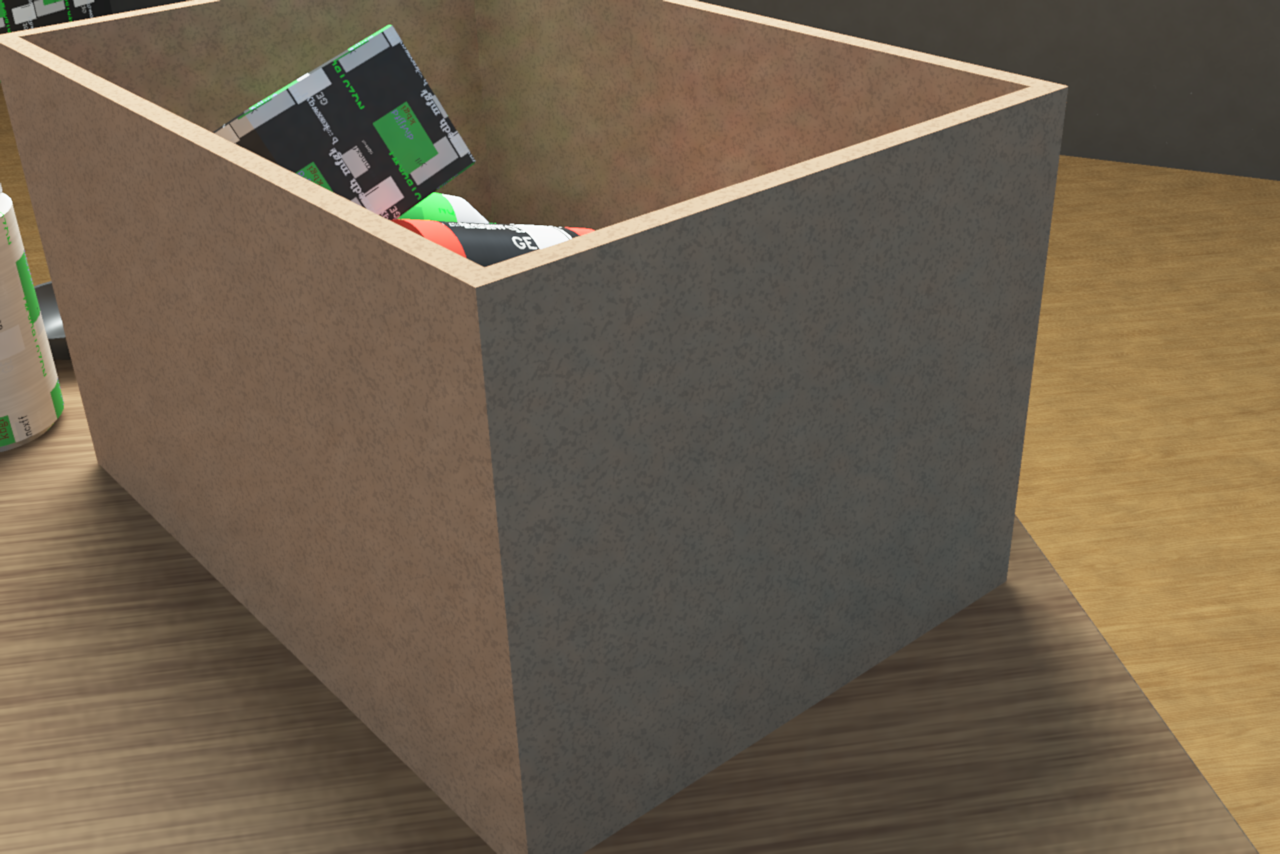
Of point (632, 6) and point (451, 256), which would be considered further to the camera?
point (632, 6)

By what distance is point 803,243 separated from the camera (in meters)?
0.44

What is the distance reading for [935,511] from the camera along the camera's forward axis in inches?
21.81

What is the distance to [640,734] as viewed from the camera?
1.575 feet

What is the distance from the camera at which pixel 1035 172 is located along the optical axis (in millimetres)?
513

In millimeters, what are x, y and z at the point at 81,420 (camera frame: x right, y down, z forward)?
(-307, -4, 767)

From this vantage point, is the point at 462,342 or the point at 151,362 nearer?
the point at 462,342

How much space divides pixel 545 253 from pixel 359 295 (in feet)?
0.23

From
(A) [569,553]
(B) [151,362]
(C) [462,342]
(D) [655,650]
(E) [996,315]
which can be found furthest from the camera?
(B) [151,362]

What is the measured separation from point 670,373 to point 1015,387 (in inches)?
7.72

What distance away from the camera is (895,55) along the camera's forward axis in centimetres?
55.1

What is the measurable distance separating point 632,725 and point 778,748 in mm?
77

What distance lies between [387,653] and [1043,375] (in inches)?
84.88

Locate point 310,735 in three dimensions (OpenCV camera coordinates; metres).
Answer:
(-0.127, 0.119, 0.540)

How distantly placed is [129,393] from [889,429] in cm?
35.0

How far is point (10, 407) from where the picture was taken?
2.384ft

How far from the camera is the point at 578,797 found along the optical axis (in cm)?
47.0

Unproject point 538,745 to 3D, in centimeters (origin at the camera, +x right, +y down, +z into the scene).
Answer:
(-3.2, 10.2, 44.7)

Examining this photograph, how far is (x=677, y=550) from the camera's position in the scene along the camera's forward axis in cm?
45.7

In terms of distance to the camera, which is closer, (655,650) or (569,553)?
(569,553)

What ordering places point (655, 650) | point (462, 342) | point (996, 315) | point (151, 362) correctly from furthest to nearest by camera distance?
point (151, 362), point (996, 315), point (655, 650), point (462, 342)

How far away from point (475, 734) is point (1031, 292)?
269 mm

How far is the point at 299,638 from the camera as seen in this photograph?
57.0cm
